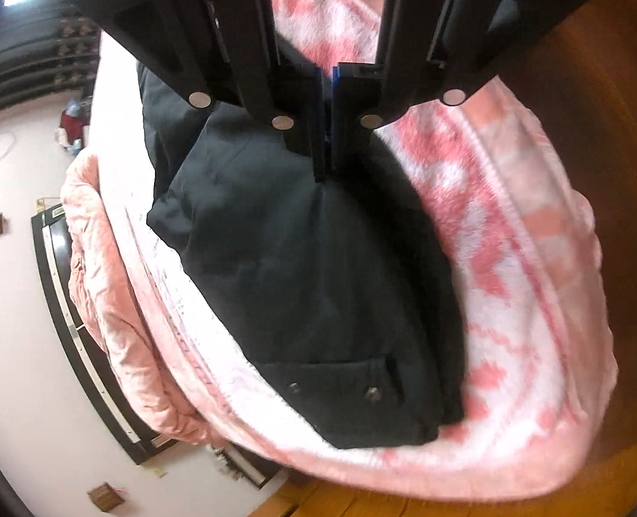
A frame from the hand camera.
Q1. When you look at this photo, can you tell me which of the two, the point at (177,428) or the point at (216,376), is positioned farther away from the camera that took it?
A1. point at (177,428)

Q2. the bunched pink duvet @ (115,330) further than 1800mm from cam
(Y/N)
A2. N.

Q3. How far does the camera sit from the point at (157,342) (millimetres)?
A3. 823

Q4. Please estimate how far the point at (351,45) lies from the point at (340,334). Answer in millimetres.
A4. 184

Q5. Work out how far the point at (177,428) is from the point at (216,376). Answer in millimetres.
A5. 688

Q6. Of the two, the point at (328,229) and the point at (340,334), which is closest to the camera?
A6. point at (328,229)

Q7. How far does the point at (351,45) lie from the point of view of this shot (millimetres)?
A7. 124

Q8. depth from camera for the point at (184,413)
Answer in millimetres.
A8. 882

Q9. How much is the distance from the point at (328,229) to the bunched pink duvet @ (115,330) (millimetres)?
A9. 1008

